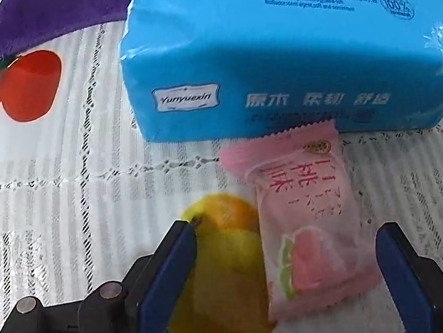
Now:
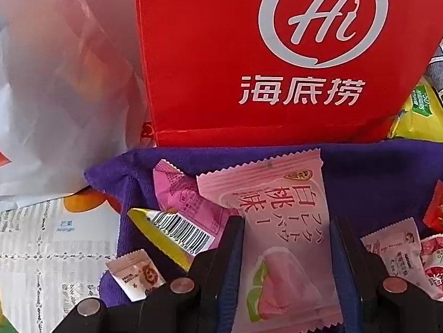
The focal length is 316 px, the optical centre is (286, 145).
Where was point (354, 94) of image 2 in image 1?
out of view
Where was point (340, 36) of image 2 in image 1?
out of view
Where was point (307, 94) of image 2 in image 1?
out of view
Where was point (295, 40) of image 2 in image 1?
out of view
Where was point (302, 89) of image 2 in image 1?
out of view
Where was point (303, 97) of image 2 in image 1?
out of view
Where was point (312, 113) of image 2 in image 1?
out of view
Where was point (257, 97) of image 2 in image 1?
out of view
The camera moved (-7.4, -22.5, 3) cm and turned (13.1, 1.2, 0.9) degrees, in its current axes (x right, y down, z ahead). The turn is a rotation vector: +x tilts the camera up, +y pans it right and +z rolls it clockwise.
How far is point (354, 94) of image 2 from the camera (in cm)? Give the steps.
In image 1: out of view, so can't triangulate
Depth: about 24.5 cm
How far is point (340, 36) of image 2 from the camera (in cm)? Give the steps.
In image 1: out of view, so can't triangulate
Depth: about 19.6 cm
